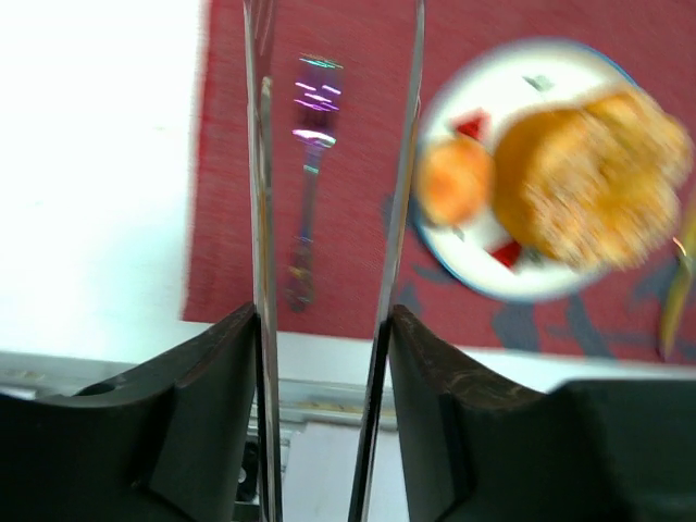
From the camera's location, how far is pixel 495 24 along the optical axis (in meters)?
0.324

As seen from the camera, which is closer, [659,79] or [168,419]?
[168,419]

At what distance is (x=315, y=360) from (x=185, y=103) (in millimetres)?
244

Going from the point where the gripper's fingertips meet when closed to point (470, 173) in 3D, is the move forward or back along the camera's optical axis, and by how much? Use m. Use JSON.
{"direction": "forward", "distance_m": 0.157}

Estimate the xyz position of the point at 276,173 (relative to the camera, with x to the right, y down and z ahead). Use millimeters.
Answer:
(-51, -74, 343)

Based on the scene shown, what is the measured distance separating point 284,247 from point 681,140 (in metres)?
0.293

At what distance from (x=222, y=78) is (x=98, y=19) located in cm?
9.9

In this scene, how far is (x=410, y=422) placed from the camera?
0.100 metres

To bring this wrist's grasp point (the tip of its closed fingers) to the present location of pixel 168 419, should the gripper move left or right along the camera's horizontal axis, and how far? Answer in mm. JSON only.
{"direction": "left", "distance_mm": 23}

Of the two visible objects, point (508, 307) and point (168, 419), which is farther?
point (508, 307)

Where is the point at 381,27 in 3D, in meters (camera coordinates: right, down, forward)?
(0.031, -0.179, 0.320)

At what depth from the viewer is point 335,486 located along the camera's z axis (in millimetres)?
424

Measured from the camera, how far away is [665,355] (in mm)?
411

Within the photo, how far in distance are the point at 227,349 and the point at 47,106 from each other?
1.084 ft

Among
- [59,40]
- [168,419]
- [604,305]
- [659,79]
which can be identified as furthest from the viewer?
[604,305]

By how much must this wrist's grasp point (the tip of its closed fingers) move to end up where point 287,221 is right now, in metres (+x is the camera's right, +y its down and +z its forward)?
(-0.038, -0.053, 0.204)

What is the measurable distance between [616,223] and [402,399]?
0.849 ft

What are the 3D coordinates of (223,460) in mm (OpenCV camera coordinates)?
(-28, 47, 101)

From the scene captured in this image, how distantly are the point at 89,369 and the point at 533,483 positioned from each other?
0.422 m

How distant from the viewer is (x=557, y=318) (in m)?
0.392

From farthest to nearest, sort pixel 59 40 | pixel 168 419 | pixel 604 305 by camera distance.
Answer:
pixel 604 305, pixel 59 40, pixel 168 419

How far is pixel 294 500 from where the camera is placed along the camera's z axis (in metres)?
0.424

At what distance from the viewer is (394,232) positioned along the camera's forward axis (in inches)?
14.14

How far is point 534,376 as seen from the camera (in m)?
0.413

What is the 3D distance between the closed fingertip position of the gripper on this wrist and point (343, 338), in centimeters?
24.4

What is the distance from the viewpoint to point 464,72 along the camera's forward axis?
331mm

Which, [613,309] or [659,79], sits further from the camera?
[613,309]
